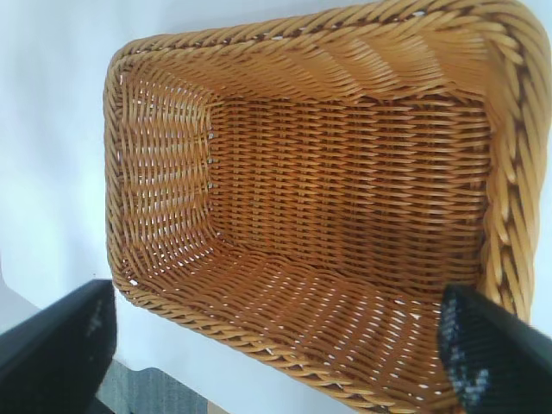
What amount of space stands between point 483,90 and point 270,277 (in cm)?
18.5

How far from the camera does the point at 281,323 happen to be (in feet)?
0.903

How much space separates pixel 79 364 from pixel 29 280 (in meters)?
0.571

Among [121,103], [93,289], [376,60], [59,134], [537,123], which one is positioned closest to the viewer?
[93,289]

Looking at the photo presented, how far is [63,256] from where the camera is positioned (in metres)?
0.536

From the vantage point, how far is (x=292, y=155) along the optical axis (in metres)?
0.324

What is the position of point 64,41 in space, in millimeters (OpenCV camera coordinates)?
(-237, -172, 493)

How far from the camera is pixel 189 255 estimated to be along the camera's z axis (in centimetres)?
36.5

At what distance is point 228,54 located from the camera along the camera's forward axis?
25.6 cm

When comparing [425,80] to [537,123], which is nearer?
[537,123]

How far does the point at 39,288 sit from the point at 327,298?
0.448 meters

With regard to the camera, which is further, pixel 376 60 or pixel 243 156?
pixel 243 156

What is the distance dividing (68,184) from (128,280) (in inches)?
9.45

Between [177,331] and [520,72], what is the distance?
0.374m

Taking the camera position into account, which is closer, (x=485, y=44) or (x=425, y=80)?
(x=485, y=44)

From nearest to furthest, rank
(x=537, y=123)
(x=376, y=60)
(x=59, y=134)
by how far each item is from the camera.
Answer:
(x=537, y=123) → (x=376, y=60) → (x=59, y=134)

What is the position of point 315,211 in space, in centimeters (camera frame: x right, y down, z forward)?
(2.6, 1.0, 31.7)

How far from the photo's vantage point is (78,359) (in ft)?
0.328

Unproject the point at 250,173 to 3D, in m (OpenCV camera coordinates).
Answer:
(-0.022, -0.019, 0.349)

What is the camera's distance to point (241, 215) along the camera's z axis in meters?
0.359

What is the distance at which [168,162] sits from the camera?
0.355 meters

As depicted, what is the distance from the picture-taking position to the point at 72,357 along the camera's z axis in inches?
3.84

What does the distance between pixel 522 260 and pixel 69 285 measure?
20.05 inches
